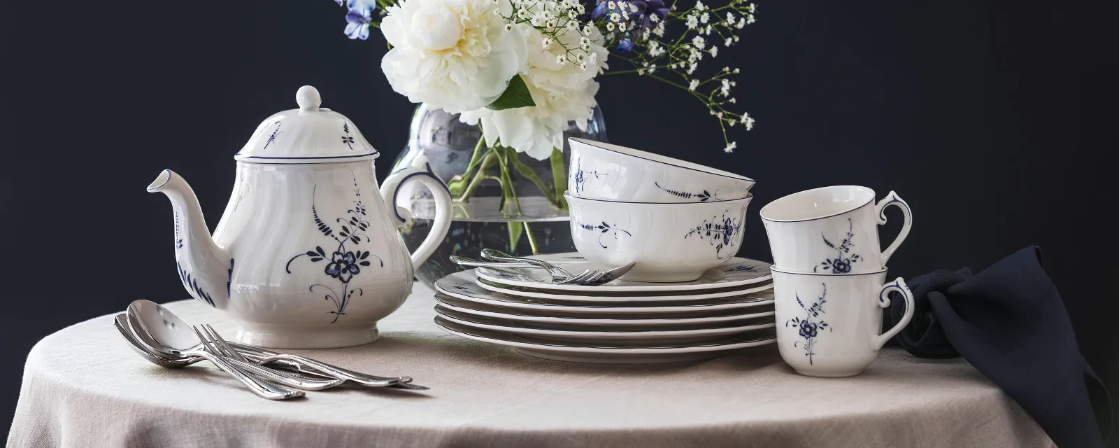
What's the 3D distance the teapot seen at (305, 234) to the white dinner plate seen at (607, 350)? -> Around 26.7 centimeters.
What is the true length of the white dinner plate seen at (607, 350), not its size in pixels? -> Around 26.3 centimeters.
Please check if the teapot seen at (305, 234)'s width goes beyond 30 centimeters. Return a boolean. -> False
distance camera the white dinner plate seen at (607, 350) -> Around 109.4 centimeters.
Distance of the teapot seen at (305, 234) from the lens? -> Around 116.1 centimeters.
